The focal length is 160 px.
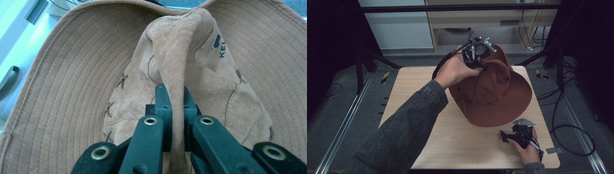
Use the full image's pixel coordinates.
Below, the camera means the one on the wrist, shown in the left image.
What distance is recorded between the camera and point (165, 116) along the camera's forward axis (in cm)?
8.6

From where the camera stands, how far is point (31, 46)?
1583 mm

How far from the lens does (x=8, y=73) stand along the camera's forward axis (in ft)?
4.899

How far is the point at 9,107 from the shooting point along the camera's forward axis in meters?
1.395

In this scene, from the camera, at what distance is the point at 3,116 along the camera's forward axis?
4.524ft

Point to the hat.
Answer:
(82, 82)

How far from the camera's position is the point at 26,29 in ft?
3.595
